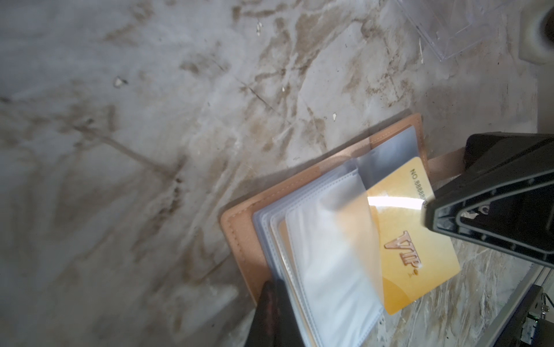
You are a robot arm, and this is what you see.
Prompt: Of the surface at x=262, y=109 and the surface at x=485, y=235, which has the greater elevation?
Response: the surface at x=485, y=235

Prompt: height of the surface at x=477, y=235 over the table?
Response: about 4 centimeters

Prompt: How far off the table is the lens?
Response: about 9 centimeters

